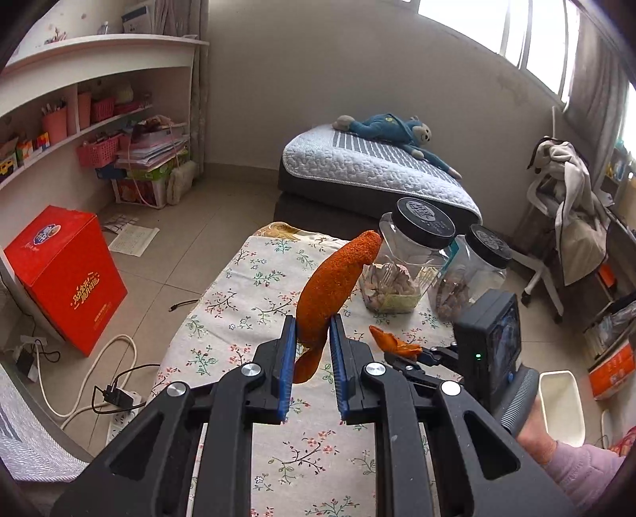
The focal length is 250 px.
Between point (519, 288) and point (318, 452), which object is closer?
point (318, 452)

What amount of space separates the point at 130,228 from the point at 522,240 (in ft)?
6.982

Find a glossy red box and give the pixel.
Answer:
[66, 275]

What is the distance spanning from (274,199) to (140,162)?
631mm

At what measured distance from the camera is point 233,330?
312mm

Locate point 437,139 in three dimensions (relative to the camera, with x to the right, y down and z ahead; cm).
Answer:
(59.9, -59.8, 96.6)

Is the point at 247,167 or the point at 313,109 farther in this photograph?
the point at 247,167

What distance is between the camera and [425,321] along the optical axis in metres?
0.379

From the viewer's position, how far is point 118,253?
696mm

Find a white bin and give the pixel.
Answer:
(562, 406)

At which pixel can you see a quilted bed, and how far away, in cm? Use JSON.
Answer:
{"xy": [369, 163], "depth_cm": 56.7}

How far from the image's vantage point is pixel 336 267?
118 mm

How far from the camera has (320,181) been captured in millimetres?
582

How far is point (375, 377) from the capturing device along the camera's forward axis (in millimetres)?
71

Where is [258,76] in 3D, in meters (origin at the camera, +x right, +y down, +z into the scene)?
(-0.247, -0.845, 0.854)

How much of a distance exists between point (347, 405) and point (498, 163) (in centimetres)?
145.9

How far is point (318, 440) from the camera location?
0.224 m

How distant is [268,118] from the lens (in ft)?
3.270

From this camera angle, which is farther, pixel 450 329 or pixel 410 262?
pixel 450 329

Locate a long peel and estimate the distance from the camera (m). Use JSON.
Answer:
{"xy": [333, 284], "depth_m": 0.115}

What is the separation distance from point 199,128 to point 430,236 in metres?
1.164
